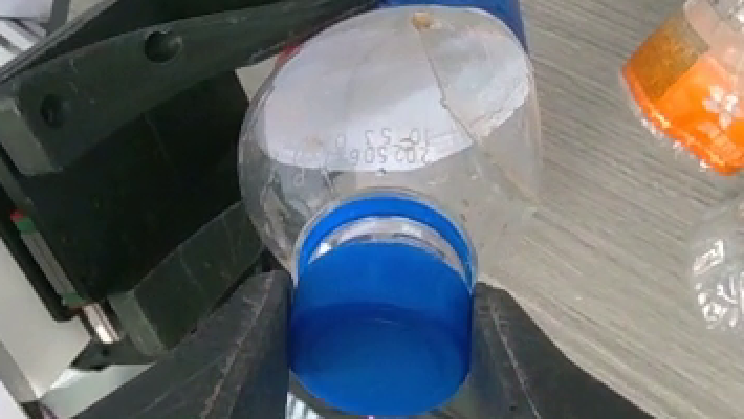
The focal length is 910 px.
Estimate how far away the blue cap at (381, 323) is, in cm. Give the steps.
True size ≈ 3.7 cm
Edge pixels: (381, 195), (381, 417)
Size in pixels = 417 - 195 = 222 px
Distance = focal length * true size / size in pixels = 910 * 3.7 / 222 = 15.2 cm
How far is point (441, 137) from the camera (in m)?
0.187
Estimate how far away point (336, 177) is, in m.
0.179
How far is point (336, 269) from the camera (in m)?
0.143
